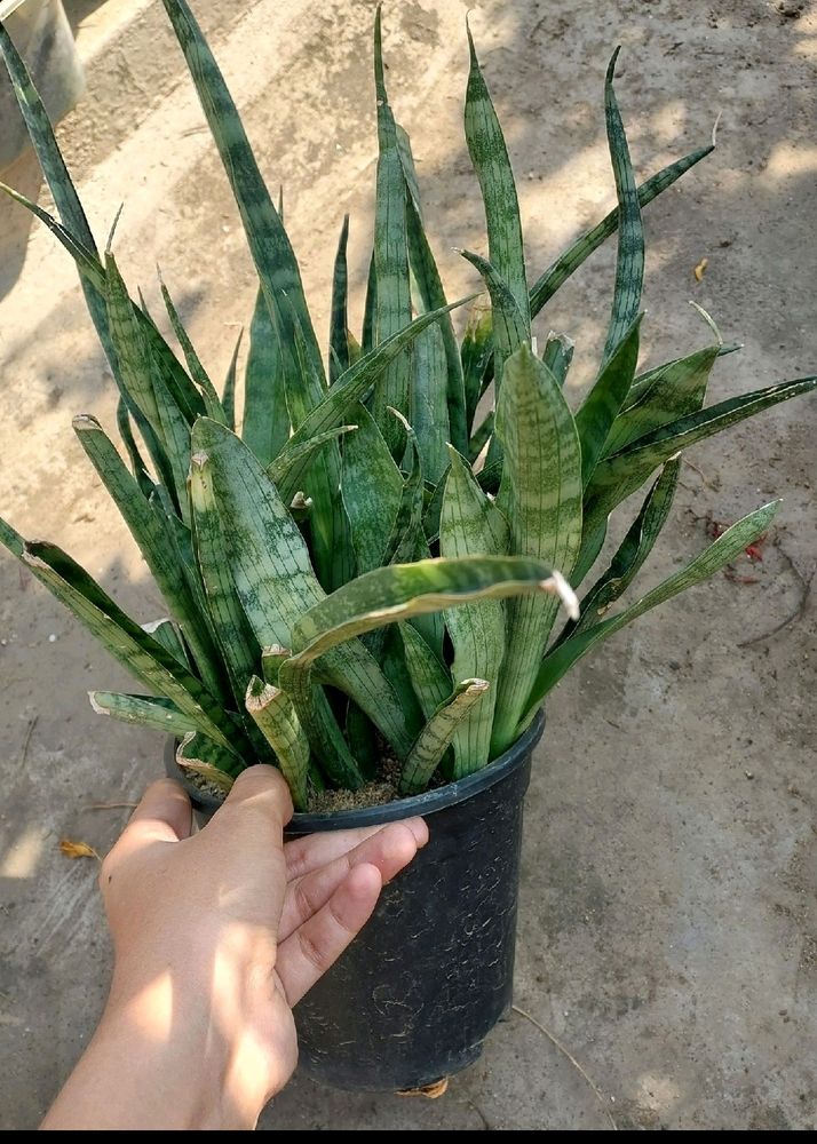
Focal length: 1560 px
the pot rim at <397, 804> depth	721 millimetres.
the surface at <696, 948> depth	965 millimetres.
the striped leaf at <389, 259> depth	773 millimetres.
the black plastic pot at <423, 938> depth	806 millimetres.
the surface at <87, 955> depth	997 millimetres.
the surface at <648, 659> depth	1087 millimetres.
